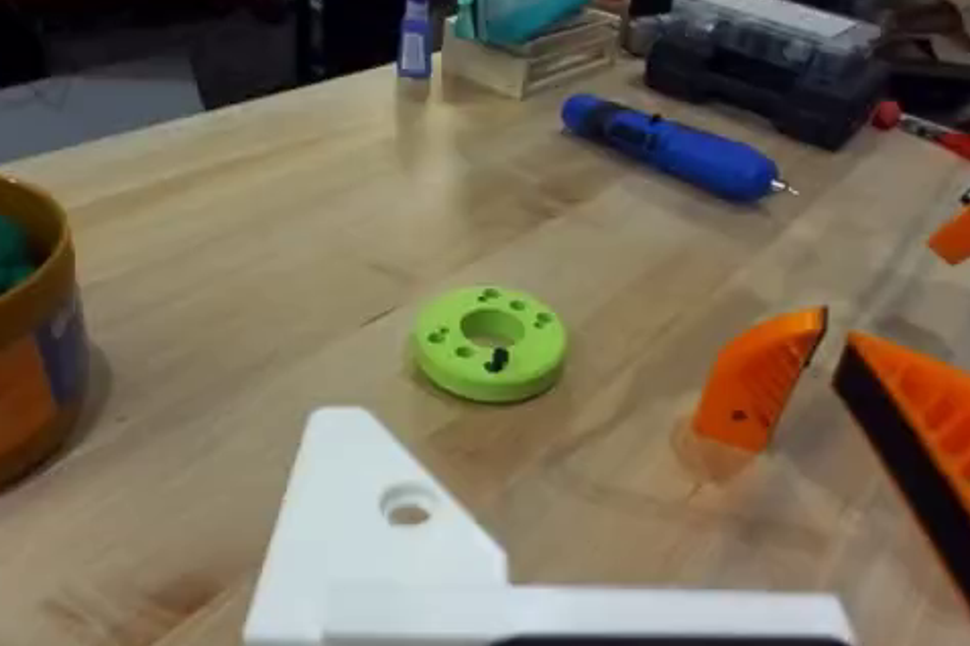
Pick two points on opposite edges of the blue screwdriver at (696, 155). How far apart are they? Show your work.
Actual span ~ 22.7 cm
Endpoints: (566, 103), (794, 194)
Apparent span = sqrt((794 - 566)**2 + (194 - 103)**2) = 245 px
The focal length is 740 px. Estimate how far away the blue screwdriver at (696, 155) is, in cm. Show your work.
Depth = focal length * actual span / apparent span = 740 * 22.7 / 245 = 68.6 cm
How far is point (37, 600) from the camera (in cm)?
29.1
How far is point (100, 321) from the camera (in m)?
0.424
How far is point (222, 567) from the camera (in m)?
0.312
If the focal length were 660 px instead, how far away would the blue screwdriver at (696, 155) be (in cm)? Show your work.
Depth = focal length * actual span / apparent span = 660 * 22.7 / 245 = 61.2 cm
